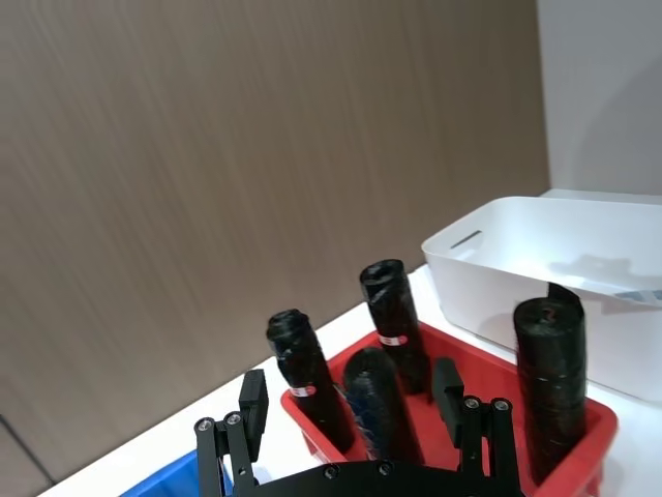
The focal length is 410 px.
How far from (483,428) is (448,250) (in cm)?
42.7

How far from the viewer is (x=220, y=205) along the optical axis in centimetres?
53.6

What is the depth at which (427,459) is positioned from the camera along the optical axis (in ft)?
1.25

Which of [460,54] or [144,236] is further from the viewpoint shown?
[460,54]

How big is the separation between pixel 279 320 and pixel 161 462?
0.878 feet

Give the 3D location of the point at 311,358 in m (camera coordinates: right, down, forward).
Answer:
(-0.019, 0.104, 0.367)

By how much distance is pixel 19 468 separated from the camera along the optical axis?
47.0cm

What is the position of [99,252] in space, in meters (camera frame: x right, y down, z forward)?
(-0.273, 0.010, 0.473)

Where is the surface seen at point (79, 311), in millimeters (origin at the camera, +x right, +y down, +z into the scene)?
(-297, 79, 472)

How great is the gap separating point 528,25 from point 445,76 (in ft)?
0.78

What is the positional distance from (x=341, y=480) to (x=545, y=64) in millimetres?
906

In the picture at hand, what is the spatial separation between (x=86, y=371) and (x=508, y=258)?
0.60 meters

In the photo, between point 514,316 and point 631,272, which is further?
point 631,272

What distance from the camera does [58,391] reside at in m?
0.48

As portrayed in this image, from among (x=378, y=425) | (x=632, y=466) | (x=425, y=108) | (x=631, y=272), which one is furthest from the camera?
(x=425, y=108)

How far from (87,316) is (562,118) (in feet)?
2.94

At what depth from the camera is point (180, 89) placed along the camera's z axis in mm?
485

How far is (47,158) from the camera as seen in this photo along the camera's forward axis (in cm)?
43.1

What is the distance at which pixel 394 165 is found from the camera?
670 millimetres

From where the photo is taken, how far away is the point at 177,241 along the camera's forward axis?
516 millimetres

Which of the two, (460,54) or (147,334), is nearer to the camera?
(147,334)

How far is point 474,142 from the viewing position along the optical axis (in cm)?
75.6

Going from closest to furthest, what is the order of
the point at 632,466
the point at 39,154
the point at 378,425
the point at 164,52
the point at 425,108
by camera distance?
the point at 378,425
the point at 632,466
the point at 39,154
the point at 164,52
the point at 425,108
